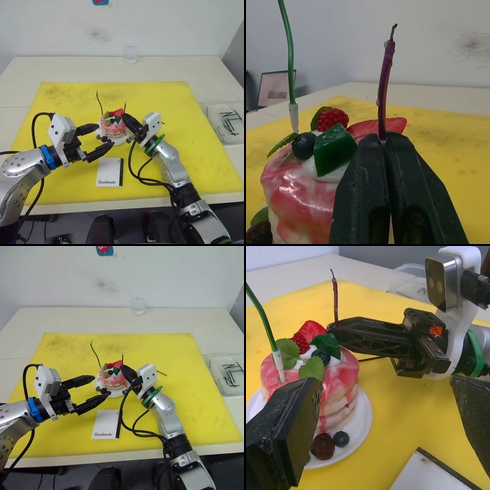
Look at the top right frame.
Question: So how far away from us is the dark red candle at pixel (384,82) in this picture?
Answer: 3.6 in, roughly.

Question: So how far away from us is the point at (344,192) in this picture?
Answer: 2.5 in, roughly.

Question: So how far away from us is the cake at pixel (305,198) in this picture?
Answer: 4.2 in, roughly.

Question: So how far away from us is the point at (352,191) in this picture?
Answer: 2.5 in, roughly.

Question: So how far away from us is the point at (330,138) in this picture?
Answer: 4.5 in, roughly.

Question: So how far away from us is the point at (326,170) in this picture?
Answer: 4.5 in, roughly.

